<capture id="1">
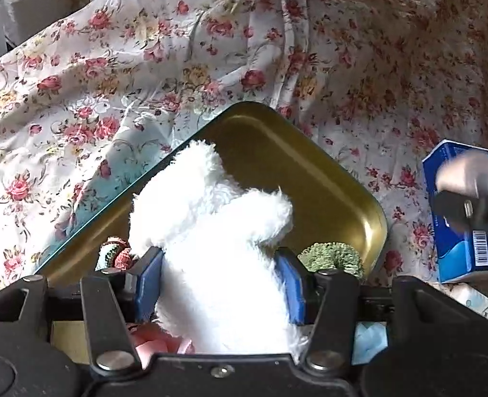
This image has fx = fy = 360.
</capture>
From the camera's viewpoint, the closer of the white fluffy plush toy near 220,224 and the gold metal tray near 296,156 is the white fluffy plush toy.
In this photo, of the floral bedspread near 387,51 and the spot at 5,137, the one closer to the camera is the spot at 5,137.
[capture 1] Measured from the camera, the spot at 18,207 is 10.1 in away.
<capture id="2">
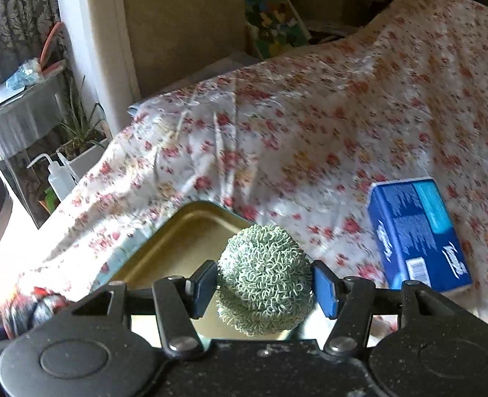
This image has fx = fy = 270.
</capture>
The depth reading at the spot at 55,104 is 24.9 in.
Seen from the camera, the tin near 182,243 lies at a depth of 13.7 in.
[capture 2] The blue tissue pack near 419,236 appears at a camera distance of 10.0 in.
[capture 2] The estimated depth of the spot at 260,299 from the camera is 4.5 in.
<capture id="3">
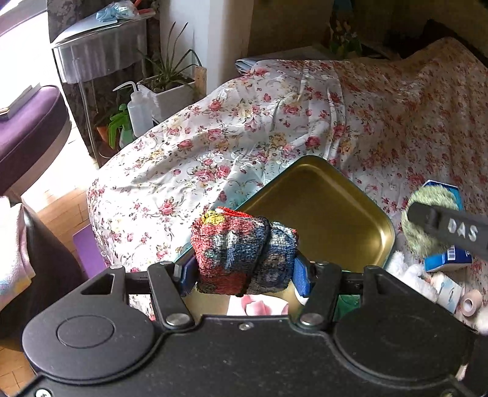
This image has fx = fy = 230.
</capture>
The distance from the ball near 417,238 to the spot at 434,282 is 9.8 in.
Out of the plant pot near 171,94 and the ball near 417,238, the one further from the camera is the plant pot.
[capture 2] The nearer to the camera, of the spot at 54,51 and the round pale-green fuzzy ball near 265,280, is the round pale-green fuzzy ball near 265,280.
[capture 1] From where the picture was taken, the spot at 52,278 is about 9.2 in away.
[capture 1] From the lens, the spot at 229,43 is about 13.5 in away.
